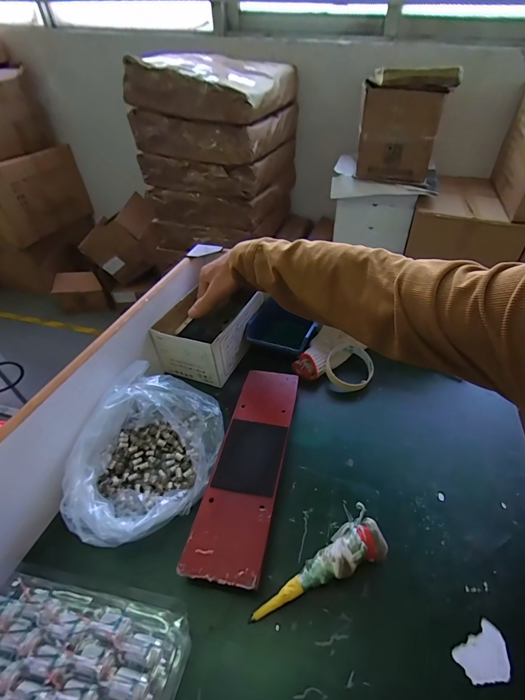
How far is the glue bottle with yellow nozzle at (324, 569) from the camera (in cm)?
35.7
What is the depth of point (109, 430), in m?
0.376
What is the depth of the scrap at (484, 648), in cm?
32.1
